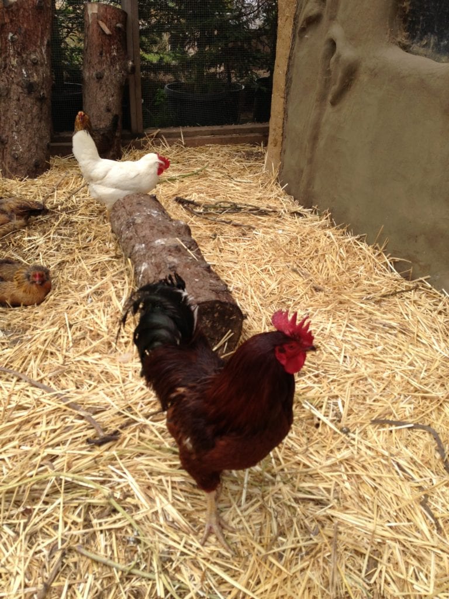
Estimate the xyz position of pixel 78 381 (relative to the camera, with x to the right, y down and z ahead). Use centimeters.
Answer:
(-93, 52, 287)

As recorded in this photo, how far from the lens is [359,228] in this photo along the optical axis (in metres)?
4.38

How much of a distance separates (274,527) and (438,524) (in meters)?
0.78

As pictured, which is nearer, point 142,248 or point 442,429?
point 442,429

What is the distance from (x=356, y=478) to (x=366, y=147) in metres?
2.97

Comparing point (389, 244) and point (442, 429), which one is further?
point (389, 244)

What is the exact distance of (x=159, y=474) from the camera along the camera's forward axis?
90.7 inches

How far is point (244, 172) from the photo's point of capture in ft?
20.0

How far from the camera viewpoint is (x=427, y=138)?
11.5 ft

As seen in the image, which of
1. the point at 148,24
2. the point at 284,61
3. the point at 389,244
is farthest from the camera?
the point at 148,24

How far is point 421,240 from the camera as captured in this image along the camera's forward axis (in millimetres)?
3746

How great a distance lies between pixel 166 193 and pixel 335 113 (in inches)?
82.6

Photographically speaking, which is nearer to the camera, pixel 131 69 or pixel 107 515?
pixel 107 515

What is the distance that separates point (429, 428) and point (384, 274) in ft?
5.69

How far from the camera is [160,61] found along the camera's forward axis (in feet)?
21.4

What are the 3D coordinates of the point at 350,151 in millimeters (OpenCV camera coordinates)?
(1205, -1411, 4297)

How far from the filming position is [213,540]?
2066 mm

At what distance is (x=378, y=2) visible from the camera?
12.3 ft

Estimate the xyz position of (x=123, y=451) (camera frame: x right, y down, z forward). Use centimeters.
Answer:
(-54, 81, 239)

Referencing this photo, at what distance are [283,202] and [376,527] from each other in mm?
3854

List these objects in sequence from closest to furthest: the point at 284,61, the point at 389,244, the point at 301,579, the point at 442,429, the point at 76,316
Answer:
the point at 301,579
the point at 442,429
the point at 76,316
the point at 389,244
the point at 284,61

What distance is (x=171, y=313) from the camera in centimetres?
205

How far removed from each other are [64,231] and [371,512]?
12.4 ft
